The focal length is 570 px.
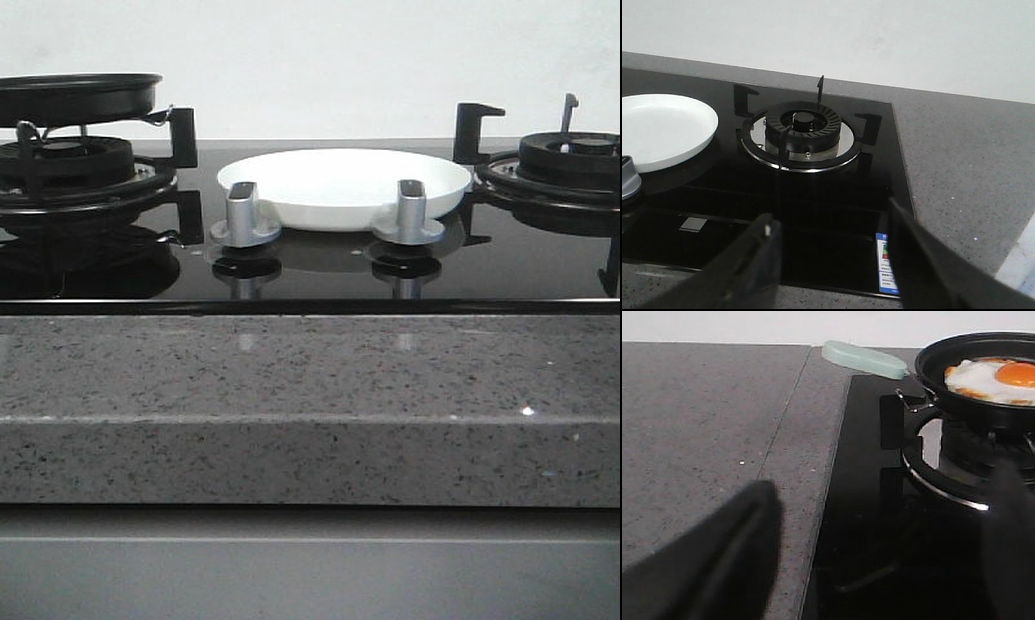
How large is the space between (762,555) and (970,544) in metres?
0.311

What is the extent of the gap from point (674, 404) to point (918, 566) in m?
0.337

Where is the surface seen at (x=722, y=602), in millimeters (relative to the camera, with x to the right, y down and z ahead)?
(-15, 20, 91)

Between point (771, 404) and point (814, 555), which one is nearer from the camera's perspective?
point (814, 555)

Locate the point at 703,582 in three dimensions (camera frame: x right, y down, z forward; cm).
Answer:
(-1.7, 1.6, 8.6)

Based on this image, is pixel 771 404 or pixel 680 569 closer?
pixel 680 569

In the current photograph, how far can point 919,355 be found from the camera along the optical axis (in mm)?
469

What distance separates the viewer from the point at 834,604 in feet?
1.177

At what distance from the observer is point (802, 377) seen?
2.140 feet

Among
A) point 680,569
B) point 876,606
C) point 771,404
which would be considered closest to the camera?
point 680,569

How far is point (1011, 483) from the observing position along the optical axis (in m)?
0.118

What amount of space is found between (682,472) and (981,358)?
27.6 cm

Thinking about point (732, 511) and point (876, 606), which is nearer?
point (732, 511)

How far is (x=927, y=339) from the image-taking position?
718 mm

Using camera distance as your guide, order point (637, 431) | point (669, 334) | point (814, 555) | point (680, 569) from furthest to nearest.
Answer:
point (669, 334) > point (637, 431) > point (814, 555) > point (680, 569)

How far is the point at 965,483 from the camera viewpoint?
434 mm

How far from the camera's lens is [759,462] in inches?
19.84

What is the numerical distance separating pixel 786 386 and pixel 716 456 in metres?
0.150

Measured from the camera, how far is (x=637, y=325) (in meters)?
0.749

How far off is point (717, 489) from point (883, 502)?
0.435ft

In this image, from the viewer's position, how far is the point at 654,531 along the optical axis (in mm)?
432

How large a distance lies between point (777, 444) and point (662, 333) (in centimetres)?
31.9

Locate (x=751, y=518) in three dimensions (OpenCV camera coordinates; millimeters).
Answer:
(-13, 9, 104)
